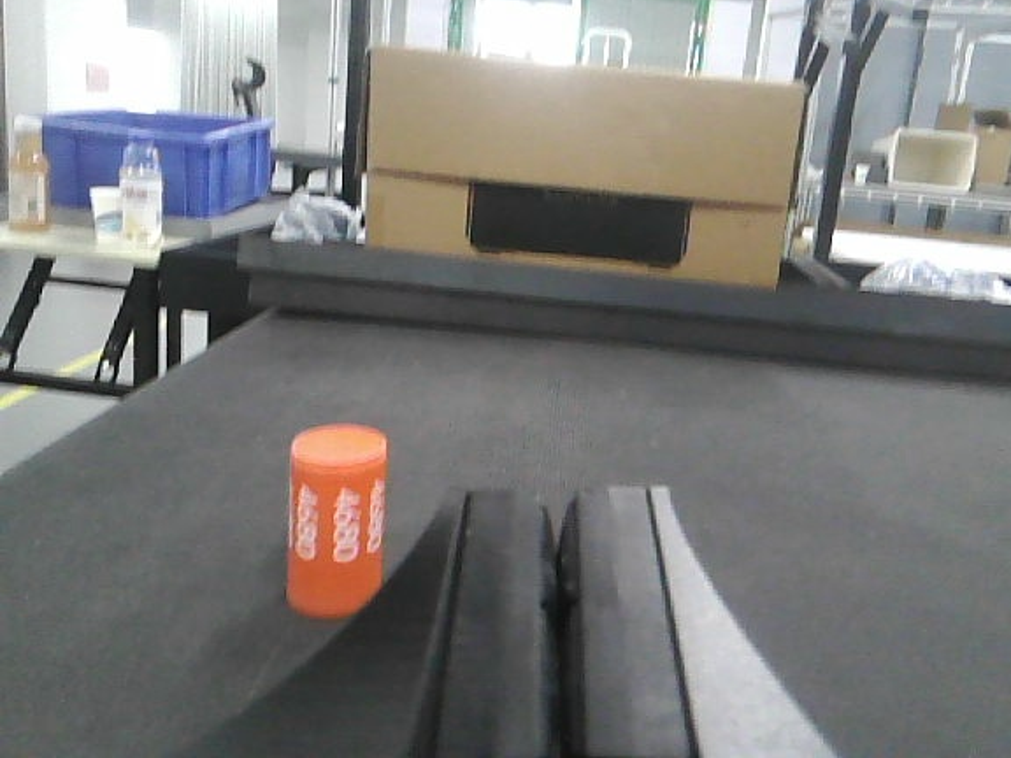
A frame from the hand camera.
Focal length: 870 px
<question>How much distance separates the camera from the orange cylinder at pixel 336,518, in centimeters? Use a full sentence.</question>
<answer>From the viewpoint of this photo, the orange cylinder at pixel 336,518 is 40.3cm away.</answer>
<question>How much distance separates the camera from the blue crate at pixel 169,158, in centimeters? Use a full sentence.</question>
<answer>From the viewpoint of this photo, the blue crate at pixel 169,158 is 151.3cm away.</answer>
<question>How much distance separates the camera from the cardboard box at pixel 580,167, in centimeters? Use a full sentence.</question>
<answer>From the viewpoint of this photo, the cardboard box at pixel 580,167 is 92.4cm away.</answer>
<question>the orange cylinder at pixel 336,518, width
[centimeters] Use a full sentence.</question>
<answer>The physical width of the orange cylinder at pixel 336,518 comes out to 4.4cm.</answer>
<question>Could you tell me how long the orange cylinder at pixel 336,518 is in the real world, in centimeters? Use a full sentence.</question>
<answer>The object referred to as the orange cylinder at pixel 336,518 is roughly 9.1cm long.</answer>
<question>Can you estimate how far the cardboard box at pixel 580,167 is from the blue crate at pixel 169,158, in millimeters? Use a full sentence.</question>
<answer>From the blue crate at pixel 169,158 to the cardboard box at pixel 580,167 it is 905mm.</answer>
